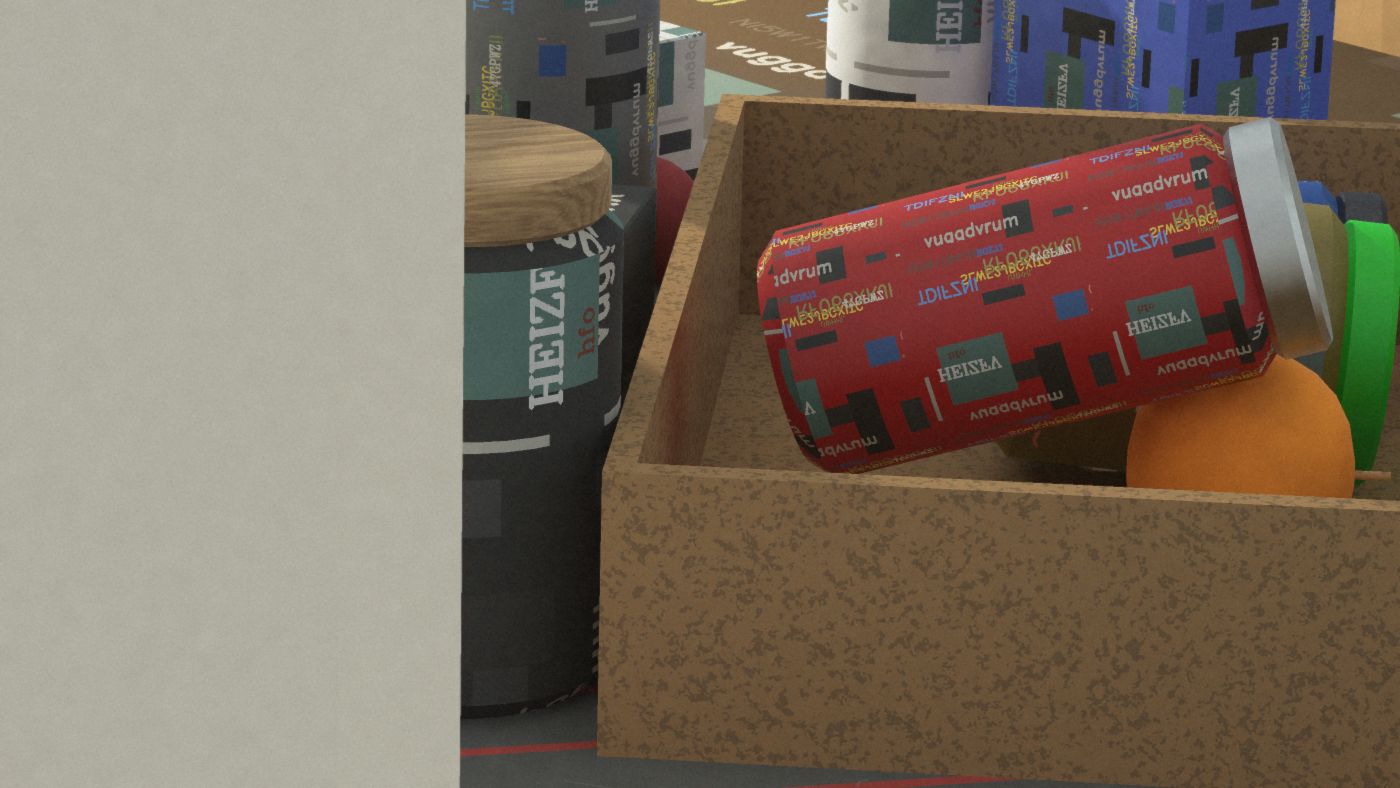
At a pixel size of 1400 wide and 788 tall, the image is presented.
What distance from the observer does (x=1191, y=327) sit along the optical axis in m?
1.165

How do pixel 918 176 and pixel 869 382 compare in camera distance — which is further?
pixel 918 176

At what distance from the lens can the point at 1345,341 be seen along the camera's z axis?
1.270m

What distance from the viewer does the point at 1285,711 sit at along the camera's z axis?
1.100m

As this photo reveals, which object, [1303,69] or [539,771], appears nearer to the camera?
[539,771]

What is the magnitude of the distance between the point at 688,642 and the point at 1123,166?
0.591 ft

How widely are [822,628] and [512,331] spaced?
0.347 ft

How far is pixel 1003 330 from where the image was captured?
1170mm

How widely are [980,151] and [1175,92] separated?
7.0 centimetres

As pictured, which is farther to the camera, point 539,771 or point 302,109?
point 539,771

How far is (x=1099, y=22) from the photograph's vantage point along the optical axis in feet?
4.872

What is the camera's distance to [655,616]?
110.6cm

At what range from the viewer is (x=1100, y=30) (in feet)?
4.873

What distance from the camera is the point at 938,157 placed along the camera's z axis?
1.448 meters

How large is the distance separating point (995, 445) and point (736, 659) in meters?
0.258

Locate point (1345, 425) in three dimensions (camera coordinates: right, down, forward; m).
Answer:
(0.175, 0.009, 1.216)

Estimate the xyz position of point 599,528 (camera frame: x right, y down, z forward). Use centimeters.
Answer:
(-2.6, 3.4, 114.1)
